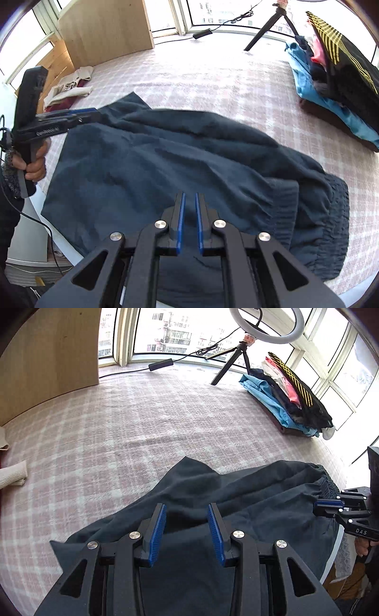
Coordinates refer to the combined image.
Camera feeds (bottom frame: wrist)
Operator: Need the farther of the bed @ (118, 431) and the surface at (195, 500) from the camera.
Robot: bed @ (118, 431)
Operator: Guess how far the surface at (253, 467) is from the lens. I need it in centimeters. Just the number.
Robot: 21.1
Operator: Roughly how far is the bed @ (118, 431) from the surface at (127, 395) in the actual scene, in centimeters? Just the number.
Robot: 11.3
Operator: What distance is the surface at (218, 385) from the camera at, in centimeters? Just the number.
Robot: 37.5
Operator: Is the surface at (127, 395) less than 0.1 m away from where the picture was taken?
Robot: nope
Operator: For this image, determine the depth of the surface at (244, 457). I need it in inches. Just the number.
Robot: 9.3
